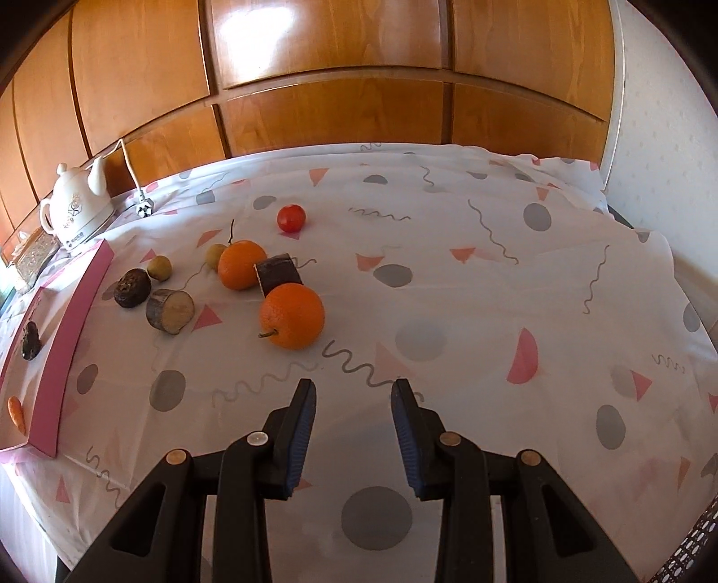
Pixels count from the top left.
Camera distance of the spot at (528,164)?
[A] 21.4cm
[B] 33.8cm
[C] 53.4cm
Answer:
[B] 33.8cm
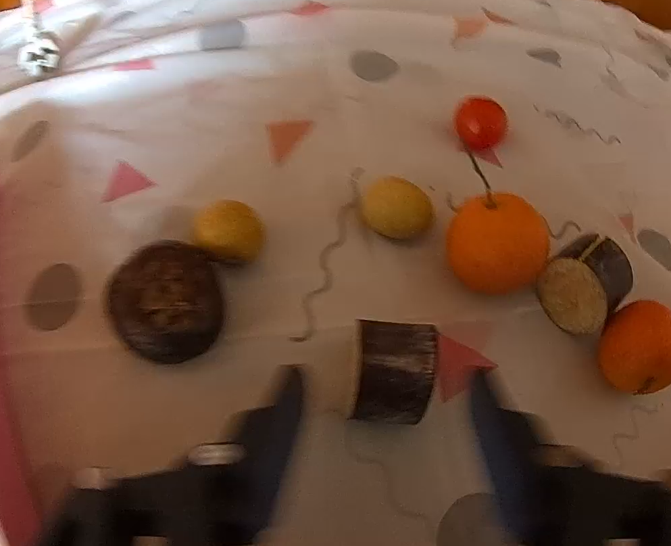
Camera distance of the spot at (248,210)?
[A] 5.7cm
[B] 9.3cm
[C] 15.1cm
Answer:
[C] 15.1cm
